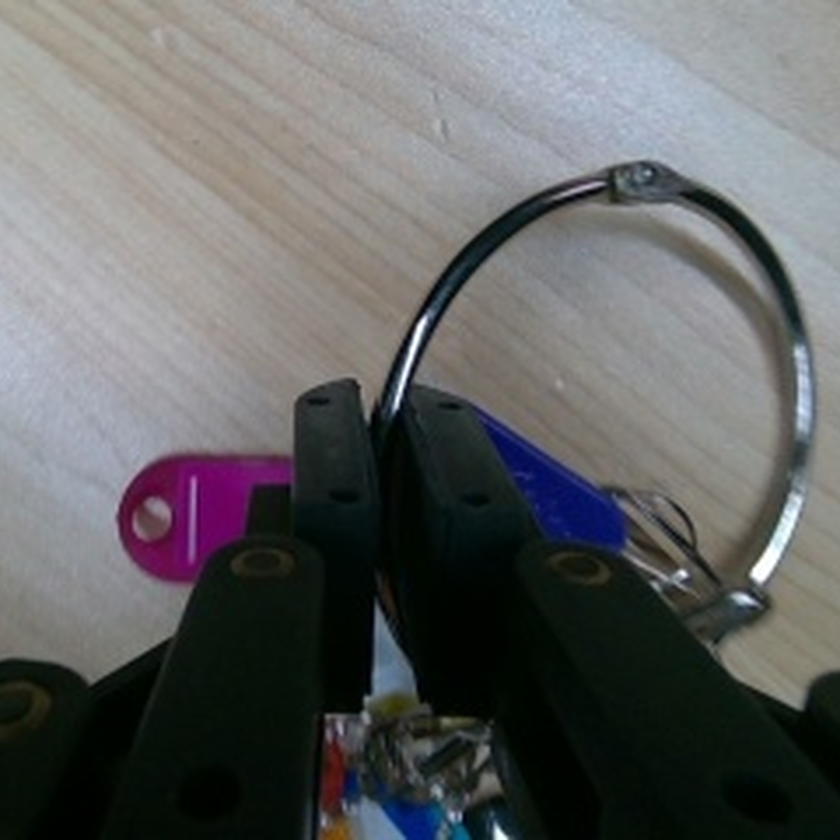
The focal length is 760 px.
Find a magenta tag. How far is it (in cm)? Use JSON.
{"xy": [183, 505], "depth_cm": 13.0}
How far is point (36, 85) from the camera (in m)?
0.12
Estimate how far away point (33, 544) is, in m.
0.14
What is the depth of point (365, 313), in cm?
13.0
